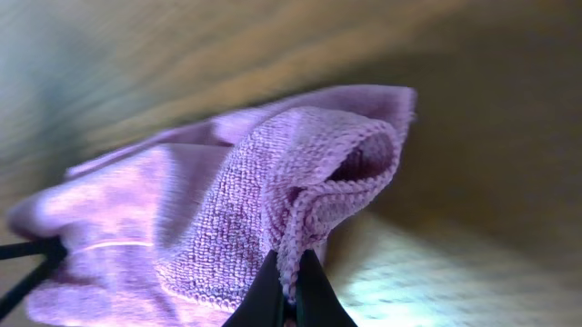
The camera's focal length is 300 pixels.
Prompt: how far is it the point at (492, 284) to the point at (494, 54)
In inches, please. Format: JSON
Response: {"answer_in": 3}

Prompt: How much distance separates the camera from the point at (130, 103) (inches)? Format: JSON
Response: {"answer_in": 8}

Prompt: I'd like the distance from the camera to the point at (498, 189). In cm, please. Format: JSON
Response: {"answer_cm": 11}

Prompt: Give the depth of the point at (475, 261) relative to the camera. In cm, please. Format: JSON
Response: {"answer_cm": 11}

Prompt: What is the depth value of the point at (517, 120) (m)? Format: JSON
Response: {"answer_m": 0.10}

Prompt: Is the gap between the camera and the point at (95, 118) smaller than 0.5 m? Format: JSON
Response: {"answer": true}

